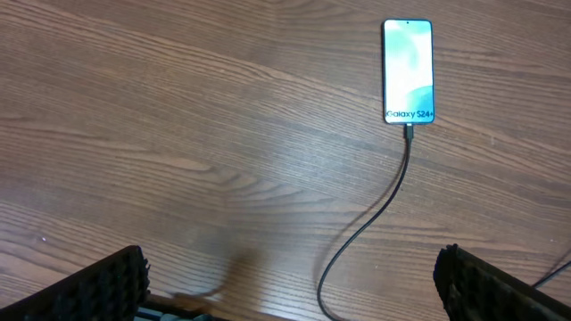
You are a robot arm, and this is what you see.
Would the hand remain short of the phone located at [407, 32] following a 20 centimeters forward move along its axis? Reply YES or NO. -> YES
Please state the horizontal and vertical adjustment that aligns the gripper's axis with the phone located at [407, 32]. I need it in centimetres. Leave out the unit. Positive means right and up. -> [18.0, 5.5]
